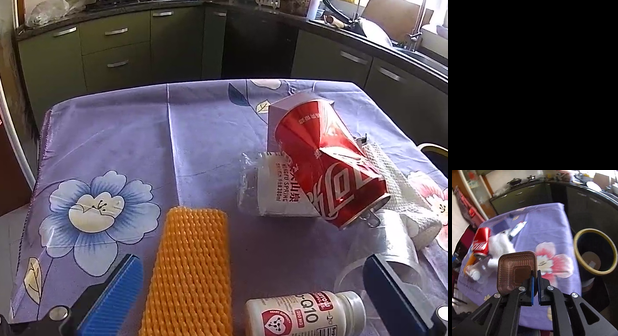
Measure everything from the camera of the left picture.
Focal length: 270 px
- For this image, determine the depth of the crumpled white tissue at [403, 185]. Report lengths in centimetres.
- 27.9 centimetres
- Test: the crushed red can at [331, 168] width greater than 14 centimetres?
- no
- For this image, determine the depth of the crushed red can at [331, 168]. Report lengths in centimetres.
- 20.2 centimetres
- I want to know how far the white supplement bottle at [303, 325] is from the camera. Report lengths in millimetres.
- 157 millimetres
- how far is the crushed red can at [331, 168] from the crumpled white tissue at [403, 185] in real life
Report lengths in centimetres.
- 14.0 centimetres
